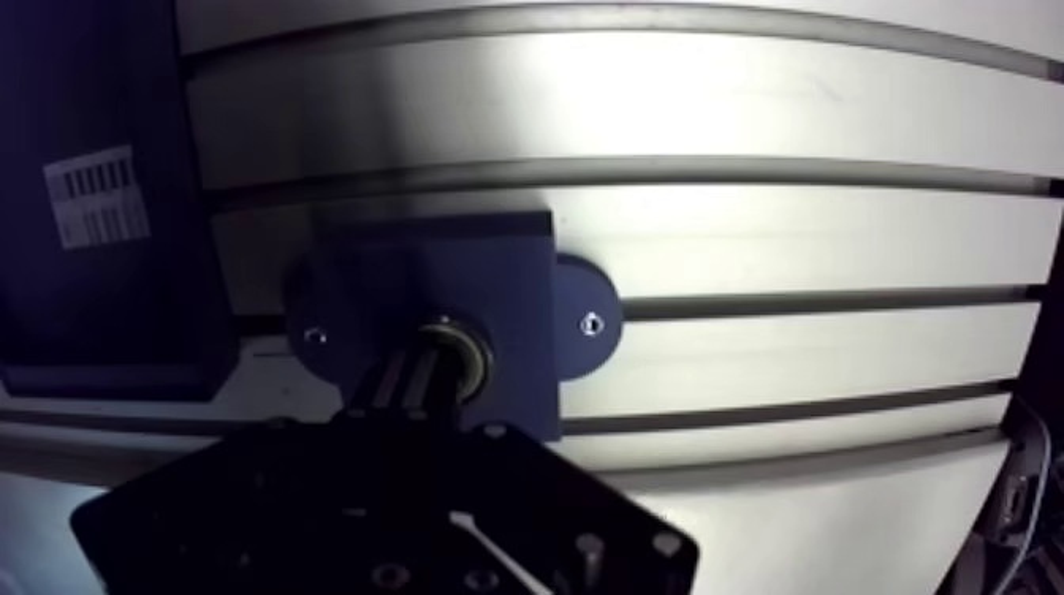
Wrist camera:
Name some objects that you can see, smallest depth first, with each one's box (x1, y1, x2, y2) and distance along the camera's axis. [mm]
- metal ring: [420, 316, 492, 402]; 181 mm
- blue mounting block: [285, 212, 622, 440]; 182 mm

